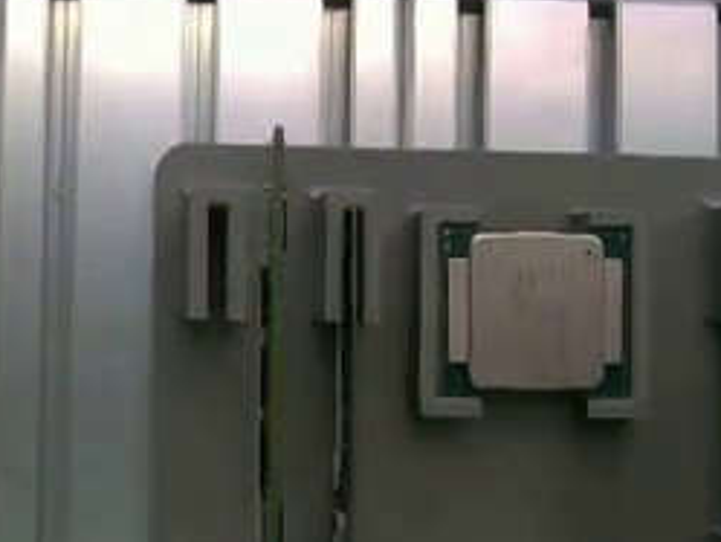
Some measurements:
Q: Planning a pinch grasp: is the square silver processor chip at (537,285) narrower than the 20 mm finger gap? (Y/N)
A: N
